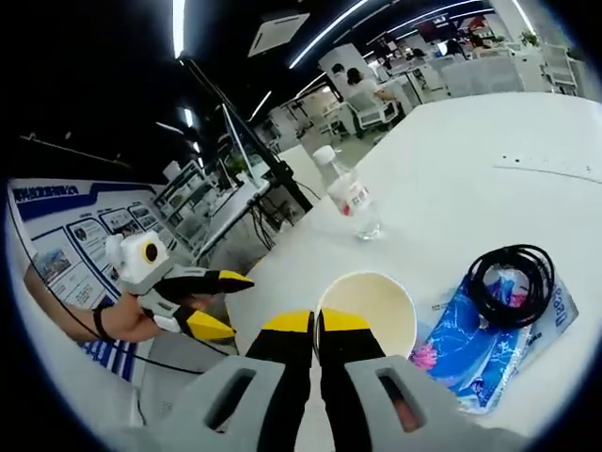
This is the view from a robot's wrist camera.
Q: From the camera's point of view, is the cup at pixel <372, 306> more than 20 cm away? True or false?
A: false
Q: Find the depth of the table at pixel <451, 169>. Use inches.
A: 13.0
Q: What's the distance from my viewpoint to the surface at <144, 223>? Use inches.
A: 110.0
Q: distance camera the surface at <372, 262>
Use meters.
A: 0.301
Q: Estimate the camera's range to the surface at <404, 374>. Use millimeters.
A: 44
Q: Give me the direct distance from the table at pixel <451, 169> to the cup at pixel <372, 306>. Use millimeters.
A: 370
